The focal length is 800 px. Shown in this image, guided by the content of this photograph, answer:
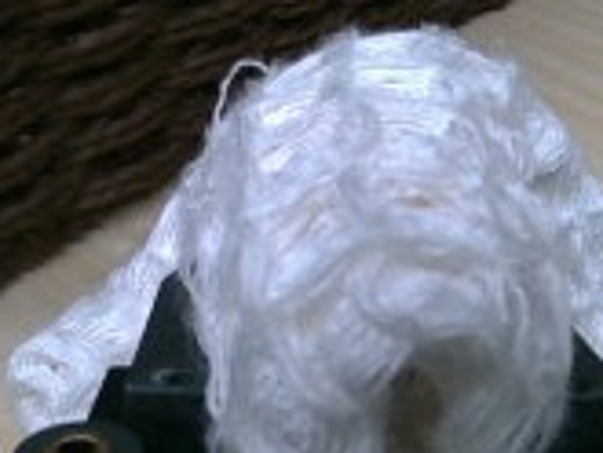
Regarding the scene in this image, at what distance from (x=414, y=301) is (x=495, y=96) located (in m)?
0.03

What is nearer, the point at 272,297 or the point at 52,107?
the point at 272,297

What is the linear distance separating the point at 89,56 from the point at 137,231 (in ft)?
0.15

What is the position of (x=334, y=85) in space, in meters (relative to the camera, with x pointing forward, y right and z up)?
(0.089, 0.004, 0.015)

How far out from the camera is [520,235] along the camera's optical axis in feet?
0.24

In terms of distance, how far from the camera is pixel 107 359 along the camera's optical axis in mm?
101

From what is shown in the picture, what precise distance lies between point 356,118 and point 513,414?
0.110 ft

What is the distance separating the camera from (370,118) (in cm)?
8.4

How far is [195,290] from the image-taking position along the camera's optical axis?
8.8cm

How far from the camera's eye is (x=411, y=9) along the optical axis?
0.726ft

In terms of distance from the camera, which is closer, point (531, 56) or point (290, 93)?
point (290, 93)

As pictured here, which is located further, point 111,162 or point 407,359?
point 111,162

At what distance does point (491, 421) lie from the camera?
0.229 feet

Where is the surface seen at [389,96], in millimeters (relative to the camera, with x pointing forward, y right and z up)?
(86, 9, 14)

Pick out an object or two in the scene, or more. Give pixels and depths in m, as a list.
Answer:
- basket [38, 27]: 0.149 m
- white knitted cloth [385, 319]: 0.066 m

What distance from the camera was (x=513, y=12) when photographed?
248mm

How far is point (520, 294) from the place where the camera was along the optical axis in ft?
0.23
